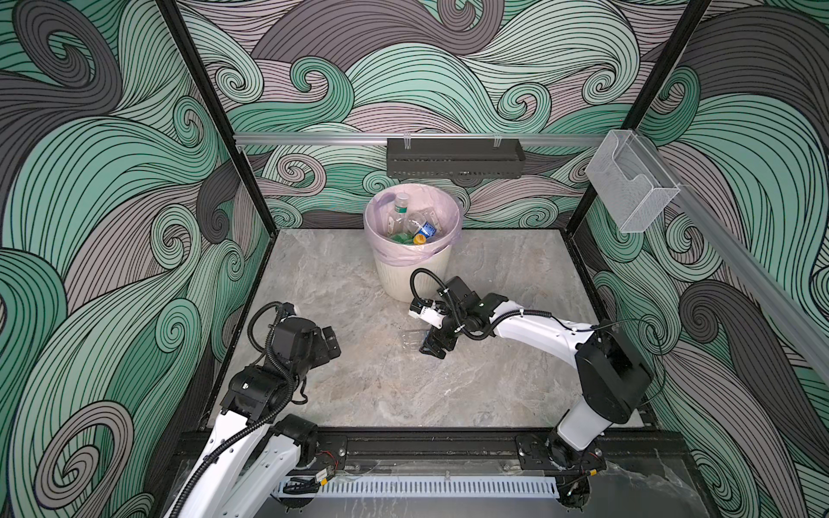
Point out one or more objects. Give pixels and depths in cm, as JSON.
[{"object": "green bottle", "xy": [404, 238], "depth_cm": 92.1}, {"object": "clear bottle green cap", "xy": [399, 225], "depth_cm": 97.1}, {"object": "black base rail", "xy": [345, 450], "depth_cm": 74.8}, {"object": "pink bin liner bag", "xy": [381, 203], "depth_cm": 94.1}, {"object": "white slotted cable duct", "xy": [533, 487], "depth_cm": 71.0}]
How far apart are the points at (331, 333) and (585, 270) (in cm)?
97.4
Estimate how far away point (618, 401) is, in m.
0.442
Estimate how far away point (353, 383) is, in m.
0.865
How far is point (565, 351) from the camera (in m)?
0.496
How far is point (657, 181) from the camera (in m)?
0.809
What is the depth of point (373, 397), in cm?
83.6
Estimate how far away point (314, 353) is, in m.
0.640
